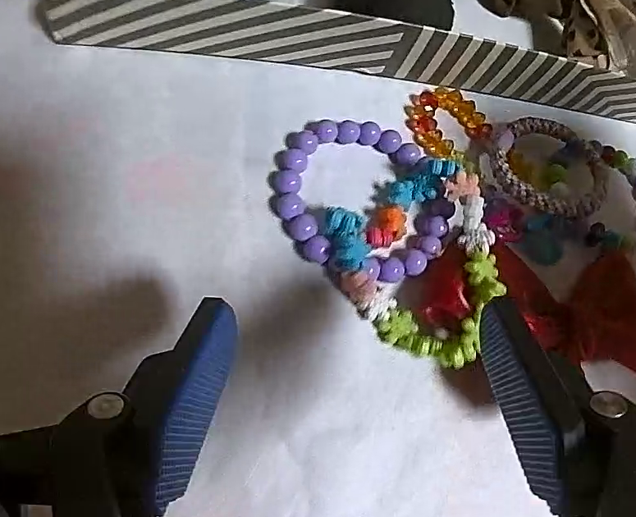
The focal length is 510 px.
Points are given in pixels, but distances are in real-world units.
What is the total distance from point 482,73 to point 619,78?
72mm

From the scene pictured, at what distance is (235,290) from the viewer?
0.172 meters

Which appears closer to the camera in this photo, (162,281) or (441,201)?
(162,281)

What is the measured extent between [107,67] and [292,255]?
0.110m

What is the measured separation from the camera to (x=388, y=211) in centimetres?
18.4

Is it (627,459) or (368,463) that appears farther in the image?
(368,463)

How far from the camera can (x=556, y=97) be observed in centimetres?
22.1

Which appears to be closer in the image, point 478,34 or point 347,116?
point 347,116

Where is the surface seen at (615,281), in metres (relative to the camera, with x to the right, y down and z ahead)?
(0.129, 0.014, 0.193)

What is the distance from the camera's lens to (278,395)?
0.164m

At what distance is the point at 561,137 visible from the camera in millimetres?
213

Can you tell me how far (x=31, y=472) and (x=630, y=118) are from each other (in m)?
0.302

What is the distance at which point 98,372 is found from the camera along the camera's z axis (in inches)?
6.04

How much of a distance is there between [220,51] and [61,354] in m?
0.134

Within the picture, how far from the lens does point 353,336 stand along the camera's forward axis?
175 millimetres

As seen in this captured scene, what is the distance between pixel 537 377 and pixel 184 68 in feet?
0.576

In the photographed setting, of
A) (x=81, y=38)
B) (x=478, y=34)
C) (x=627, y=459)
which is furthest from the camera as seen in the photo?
(x=478, y=34)

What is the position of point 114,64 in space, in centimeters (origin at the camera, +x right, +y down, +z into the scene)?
(-8.7, -7.7, 18.7)

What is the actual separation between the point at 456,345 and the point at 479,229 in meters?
0.043

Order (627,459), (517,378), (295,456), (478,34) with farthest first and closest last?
(478,34), (295,456), (517,378), (627,459)

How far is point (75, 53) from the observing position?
185 mm

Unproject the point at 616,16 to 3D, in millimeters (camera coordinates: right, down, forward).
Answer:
(164, -128, 218)

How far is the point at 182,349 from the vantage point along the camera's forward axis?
0.101m
